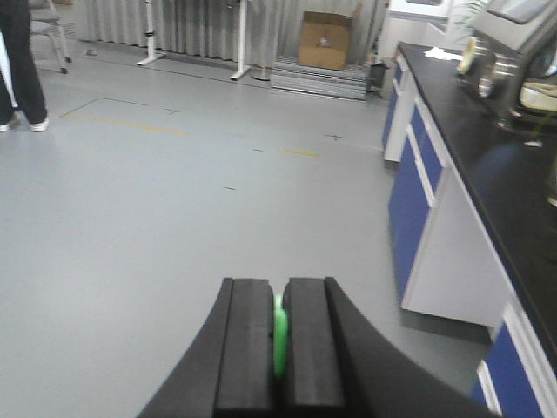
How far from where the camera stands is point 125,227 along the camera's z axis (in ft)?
6.02

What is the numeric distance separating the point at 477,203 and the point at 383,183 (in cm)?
174.4

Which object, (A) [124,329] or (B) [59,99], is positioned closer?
(A) [124,329]

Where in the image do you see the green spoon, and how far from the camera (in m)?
(278, 334), 0.067 m

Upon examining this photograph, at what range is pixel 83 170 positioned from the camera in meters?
2.42

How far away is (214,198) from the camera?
6.982 feet

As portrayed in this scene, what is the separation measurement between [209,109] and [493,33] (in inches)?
96.03

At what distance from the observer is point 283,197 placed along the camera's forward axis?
7.741 ft

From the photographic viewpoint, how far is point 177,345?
1.32 m

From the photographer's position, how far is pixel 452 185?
4.366 feet

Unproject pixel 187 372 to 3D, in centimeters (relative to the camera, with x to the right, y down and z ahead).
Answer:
(-1.3, 2.6, 6.4)

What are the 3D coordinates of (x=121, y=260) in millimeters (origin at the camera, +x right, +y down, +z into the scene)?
(-591, 248, 1633)

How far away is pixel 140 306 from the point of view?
1.44 m

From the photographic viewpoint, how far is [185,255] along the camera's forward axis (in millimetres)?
1697

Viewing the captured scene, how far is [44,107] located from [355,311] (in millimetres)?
3185

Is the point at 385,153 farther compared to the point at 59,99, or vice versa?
the point at 59,99

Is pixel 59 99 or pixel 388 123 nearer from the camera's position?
pixel 388 123

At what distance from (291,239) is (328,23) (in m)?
2.96
